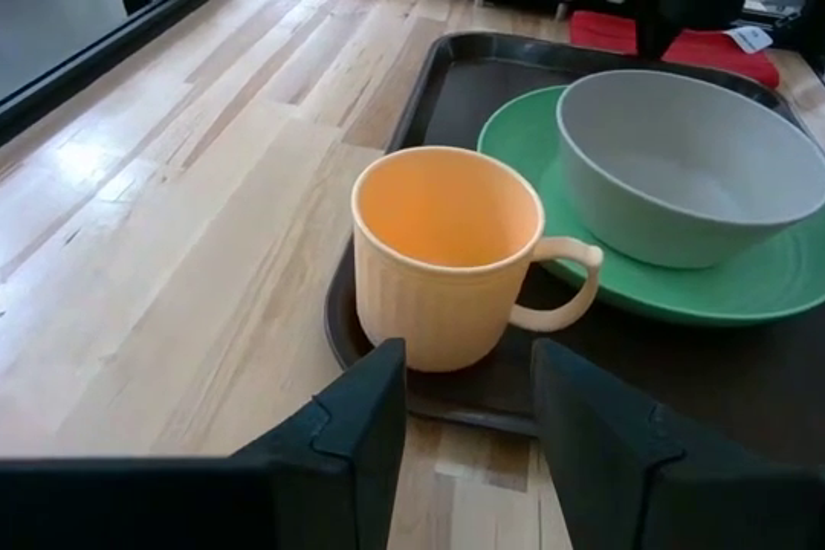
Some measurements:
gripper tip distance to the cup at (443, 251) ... 177 mm
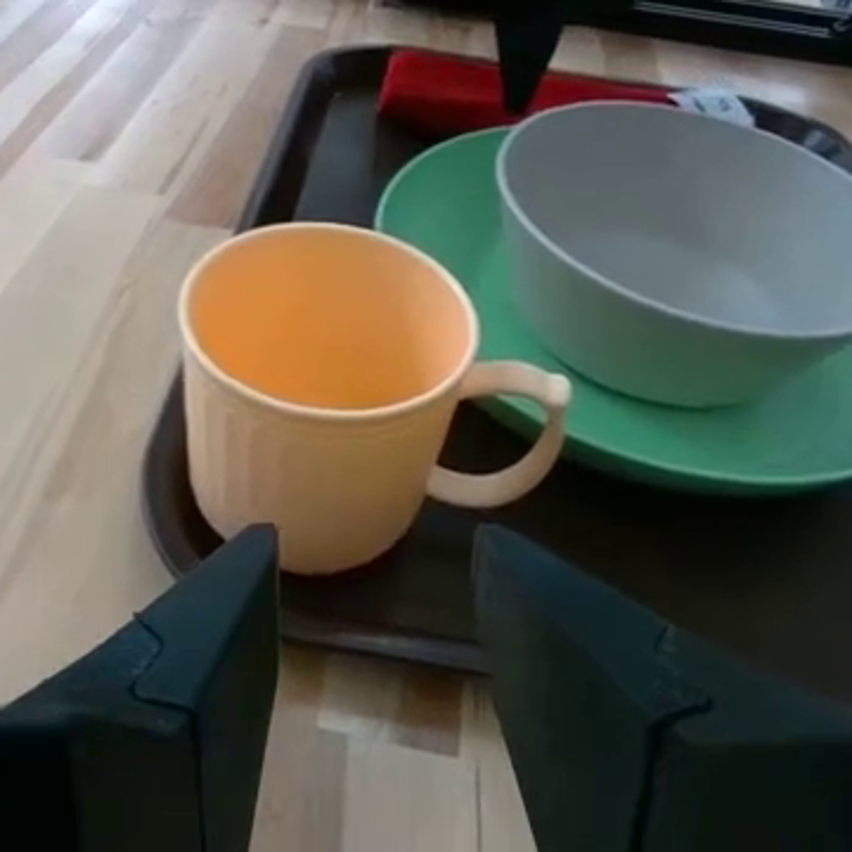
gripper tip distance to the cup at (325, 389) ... 178 mm
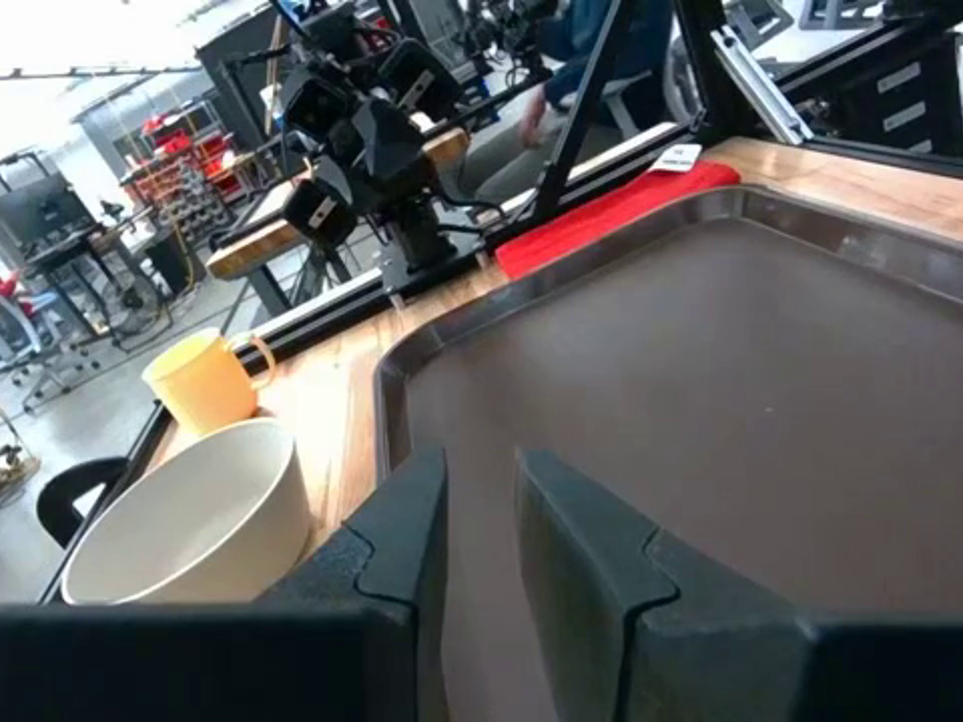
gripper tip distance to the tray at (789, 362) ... 320 mm
